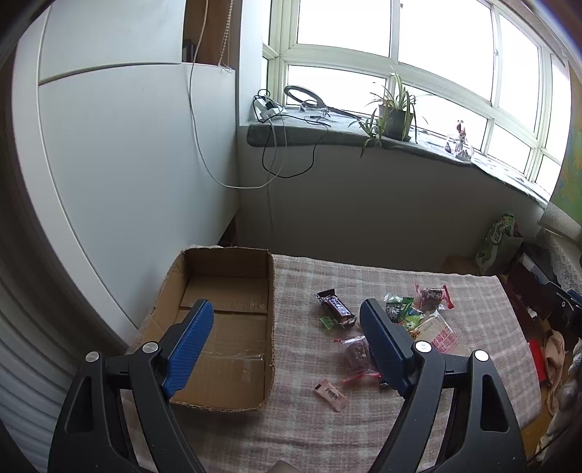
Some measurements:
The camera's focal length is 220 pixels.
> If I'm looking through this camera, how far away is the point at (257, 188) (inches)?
Approx. 31.0 inches
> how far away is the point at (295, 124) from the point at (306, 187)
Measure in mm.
Approx. 222 millimetres
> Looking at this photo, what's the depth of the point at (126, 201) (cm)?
Approx. 27.5 centimetres
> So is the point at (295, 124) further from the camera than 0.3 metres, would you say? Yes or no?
Yes
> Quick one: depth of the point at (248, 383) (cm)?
Approx. 25.2 centimetres
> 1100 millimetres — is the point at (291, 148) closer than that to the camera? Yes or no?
Yes
